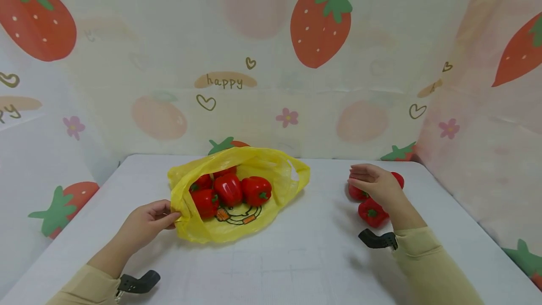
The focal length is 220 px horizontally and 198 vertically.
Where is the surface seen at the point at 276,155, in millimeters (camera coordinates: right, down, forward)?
(8, 8, 599)

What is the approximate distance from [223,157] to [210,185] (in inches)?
4.72

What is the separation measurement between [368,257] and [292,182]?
25.8 cm

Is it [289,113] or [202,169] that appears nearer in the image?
[202,169]

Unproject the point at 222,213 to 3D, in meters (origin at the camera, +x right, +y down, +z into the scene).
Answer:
(-0.128, 0.172, 0.547)

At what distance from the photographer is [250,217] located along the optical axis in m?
0.542

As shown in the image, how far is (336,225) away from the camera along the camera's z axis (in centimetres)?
53.9

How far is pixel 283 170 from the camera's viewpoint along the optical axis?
1.942 ft

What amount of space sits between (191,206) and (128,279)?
16.0cm

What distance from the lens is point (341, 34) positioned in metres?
0.508

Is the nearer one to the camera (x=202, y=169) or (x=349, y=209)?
(x=202, y=169)

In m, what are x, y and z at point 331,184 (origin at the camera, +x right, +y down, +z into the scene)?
(0.176, 0.108, 0.659)

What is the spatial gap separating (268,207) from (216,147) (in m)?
0.289

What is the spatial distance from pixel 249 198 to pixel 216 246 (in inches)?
5.53

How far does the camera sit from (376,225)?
52.2 cm

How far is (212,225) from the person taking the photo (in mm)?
517

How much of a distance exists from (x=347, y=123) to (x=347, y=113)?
4.0cm

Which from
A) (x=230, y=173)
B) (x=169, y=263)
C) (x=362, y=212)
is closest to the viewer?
(x=169, y=263)

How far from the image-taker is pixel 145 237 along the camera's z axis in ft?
1.248

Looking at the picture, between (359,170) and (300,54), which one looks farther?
(300,54)

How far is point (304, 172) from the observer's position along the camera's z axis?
590mm

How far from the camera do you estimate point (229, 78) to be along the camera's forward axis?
55.9cm

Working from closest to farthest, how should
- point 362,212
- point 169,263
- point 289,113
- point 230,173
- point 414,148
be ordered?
point 169,263 → point 362,212 → point 230,173 → point 289,113 → point 414,148
